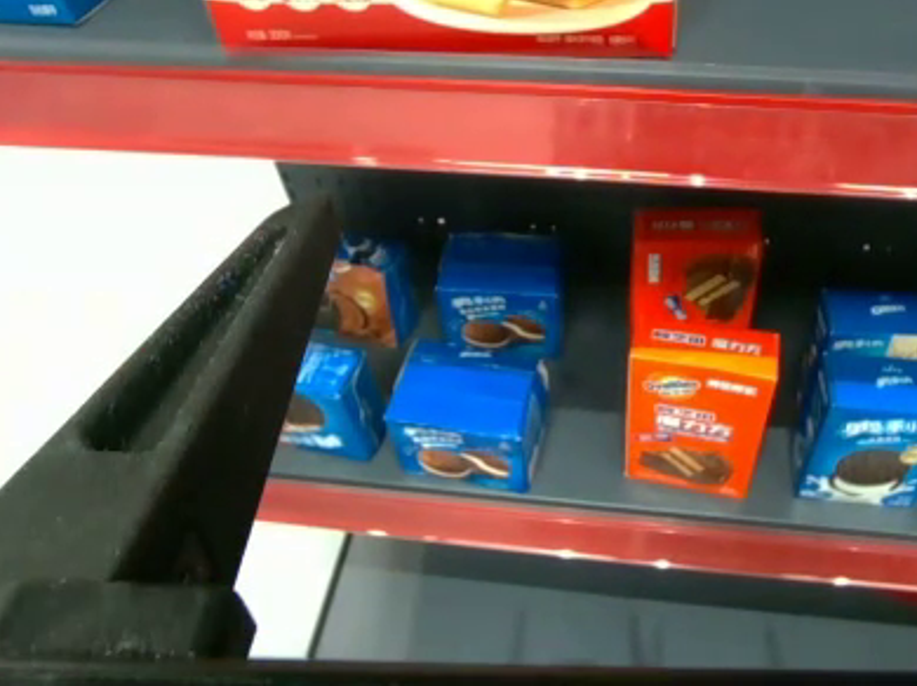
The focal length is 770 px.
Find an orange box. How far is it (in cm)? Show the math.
Position in the image: (701, 379)
Opposite edges: (630, 402), (768, 416)
Size in pixels = √((768 - 630)² + (416 - 402)²) = 139 px
True size ≈ 11.3 cm
Depth = focal length · true size / size in pixels = 770 · 11.3 / 139 = 62.6 cm
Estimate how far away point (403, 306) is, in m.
0.765
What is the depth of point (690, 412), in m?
0.643
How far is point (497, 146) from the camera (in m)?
0.353
